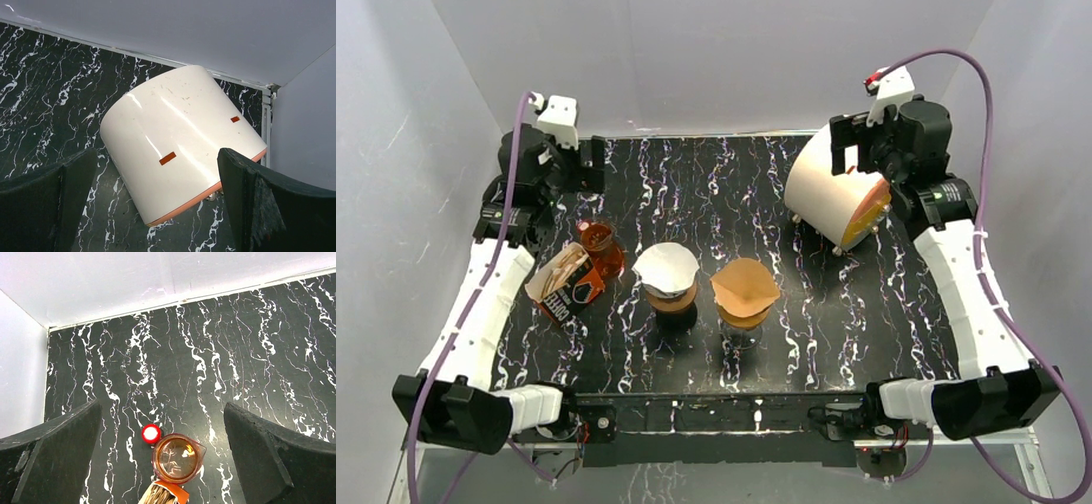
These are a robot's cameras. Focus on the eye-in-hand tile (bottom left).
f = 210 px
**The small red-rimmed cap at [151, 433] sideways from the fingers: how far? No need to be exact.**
2 centimetres to the left

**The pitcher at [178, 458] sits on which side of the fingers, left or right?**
Right

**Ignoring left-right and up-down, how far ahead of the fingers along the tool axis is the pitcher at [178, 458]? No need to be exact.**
7 centimetres

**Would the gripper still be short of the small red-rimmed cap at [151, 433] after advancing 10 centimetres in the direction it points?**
No

